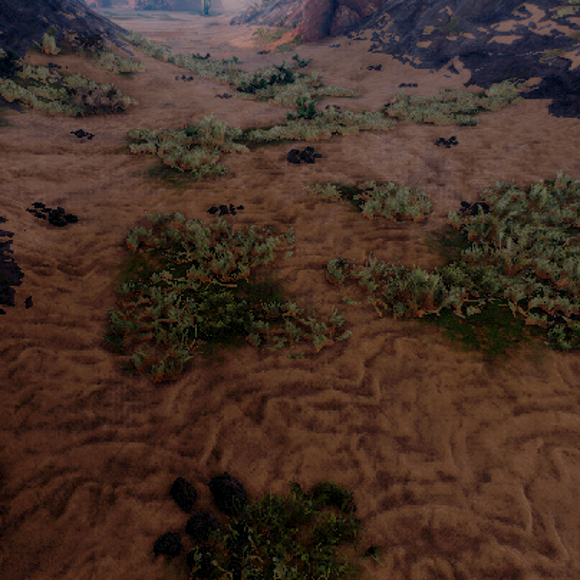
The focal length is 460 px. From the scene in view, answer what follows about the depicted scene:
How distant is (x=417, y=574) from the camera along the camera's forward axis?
2.50m

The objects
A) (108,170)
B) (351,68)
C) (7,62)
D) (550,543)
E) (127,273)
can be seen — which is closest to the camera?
(550,543)

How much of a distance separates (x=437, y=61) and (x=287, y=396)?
15703 millimetres

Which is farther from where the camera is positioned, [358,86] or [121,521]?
[358,86]

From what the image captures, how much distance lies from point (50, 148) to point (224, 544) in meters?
7.77

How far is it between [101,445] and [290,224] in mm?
3875

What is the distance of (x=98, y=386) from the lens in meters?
3.40

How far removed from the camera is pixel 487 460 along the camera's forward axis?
127 inches

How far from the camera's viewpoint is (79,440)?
2.98m

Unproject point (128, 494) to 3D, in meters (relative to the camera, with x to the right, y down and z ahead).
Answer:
(-0.99, 1.24, 2.69)

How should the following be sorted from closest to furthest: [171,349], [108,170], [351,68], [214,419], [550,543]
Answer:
[550,543]
[214,419]
[171,349]
[108,170]
[351,68]

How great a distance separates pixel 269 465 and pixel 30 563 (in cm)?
144

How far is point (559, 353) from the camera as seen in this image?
422 cm

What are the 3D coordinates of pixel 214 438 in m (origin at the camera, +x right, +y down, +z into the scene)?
(-0.53, 1.02, 3.11)

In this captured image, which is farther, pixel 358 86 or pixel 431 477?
pixel 358 86

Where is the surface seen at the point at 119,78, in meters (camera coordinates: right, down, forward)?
(-4.90, -6.04, 12.73)

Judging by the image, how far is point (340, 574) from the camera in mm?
2461

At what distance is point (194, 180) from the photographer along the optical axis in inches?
288

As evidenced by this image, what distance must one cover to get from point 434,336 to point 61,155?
6.90 metres

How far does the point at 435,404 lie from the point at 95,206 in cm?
507

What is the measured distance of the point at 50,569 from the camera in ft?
7.50

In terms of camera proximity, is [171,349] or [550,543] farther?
[171,349]

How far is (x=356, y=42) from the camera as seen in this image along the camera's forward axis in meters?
19.4
